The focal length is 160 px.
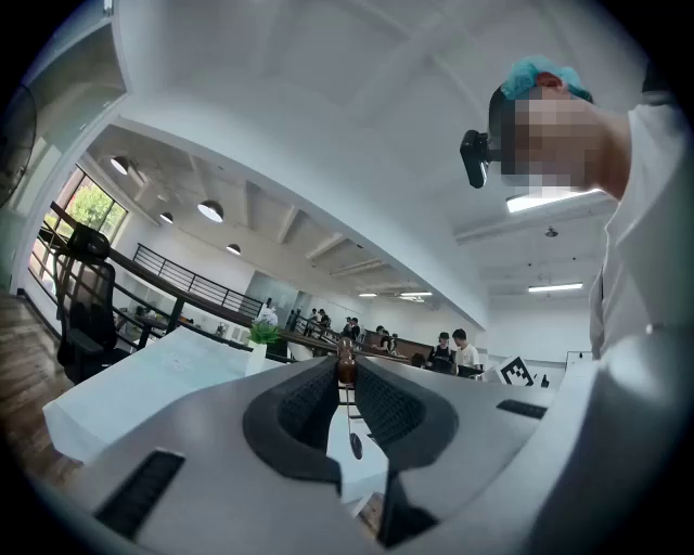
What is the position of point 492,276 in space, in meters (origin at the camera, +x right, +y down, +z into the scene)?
(3.797, -0.007, 3.432)

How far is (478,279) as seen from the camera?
11.680 feet

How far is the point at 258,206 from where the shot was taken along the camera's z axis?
424.3 centimetres

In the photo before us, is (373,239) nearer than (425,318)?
Yes

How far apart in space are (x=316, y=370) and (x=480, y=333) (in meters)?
5.428

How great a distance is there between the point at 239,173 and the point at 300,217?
323.1 centimetres

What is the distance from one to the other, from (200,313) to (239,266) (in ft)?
7.262

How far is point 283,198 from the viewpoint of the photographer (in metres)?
1.534

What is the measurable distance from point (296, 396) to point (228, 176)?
483.6 cm

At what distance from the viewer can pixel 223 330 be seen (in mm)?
4865

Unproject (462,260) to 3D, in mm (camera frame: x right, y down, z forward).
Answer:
(2484, -355, 3083)

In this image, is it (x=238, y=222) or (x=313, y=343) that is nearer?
(x=313, y=343)

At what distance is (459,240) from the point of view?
288.3 cm

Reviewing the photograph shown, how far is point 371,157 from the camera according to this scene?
6.453ft

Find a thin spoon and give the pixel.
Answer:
[355,443]

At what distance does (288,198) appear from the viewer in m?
1.521

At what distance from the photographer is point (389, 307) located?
601.6 cm

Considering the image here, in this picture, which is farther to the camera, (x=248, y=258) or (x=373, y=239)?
(x=248, y=258)
